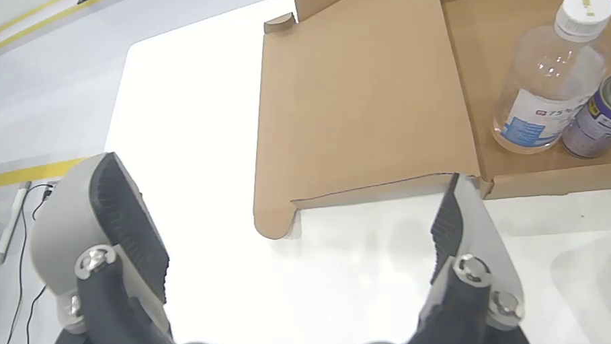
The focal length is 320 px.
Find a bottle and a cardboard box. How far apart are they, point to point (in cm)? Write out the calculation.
Bottle: at (560, 62), depth ≈ 22.4 cm
Cardboard box: at (382, 90), depth ≈ 38.1 cm
Difference in the image plane ≈ 8.7 cm
Depth difference = 38.1 - 22.4 = 15.7 cm
Straight-line distance = √(difference in the image plane² + depth difference²) = √(8.7² + 15.7²) = 17.9 cm
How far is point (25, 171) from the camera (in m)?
2.035
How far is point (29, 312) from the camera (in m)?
1.481
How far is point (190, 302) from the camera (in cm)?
41.9
